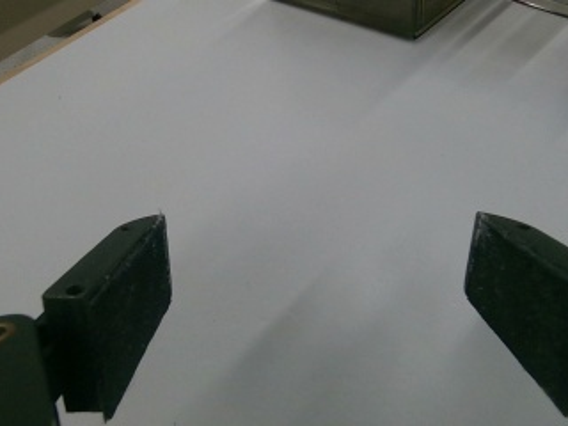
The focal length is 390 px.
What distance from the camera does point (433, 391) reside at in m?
0.12

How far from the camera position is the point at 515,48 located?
19.9 cm

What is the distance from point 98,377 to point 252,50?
23.3cm

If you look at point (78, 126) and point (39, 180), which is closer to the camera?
point (39, 180)

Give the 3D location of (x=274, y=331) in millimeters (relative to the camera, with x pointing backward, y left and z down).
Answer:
(-138, 4, 42)

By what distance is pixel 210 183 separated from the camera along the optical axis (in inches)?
7.48

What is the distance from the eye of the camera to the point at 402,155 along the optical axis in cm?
17.3

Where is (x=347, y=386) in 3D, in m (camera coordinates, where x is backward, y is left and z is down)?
(-0.122, -0.020, 0.055)

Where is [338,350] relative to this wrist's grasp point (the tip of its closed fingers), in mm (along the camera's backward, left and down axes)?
(-16, -10, 39)

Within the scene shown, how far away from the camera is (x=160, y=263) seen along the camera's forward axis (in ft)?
0.30

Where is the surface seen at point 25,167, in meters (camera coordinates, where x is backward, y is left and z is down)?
(-0.235, 0.161, -0.028)

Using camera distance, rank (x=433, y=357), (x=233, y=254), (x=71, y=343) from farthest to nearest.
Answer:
(x=233, y=254) → (x=433, y=357) → (x=71, y=343)

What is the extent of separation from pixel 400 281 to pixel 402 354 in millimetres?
26

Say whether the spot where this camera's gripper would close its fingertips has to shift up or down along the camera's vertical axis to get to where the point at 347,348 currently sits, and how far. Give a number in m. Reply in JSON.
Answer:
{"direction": "down", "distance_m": 0.038}

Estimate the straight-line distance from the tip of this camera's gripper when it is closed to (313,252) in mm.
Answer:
41

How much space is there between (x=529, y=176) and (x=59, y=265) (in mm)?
210

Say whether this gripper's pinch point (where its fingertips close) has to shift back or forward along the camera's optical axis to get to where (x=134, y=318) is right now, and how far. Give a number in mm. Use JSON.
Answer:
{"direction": "back", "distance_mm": 35}

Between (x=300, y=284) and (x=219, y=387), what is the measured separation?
0.151 feet

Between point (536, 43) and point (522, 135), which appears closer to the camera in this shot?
point (522, 135)

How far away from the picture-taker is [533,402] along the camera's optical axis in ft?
0.36

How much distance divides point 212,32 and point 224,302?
21.7 centimetres

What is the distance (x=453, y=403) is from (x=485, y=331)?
0.03m

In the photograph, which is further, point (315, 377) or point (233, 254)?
point (233, 254)

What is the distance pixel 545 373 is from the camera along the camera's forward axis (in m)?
0.07

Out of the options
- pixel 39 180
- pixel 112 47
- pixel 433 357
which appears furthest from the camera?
pixel 112 47

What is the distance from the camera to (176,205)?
0.612 feet

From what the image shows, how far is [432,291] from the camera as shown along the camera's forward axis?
13.4 cm
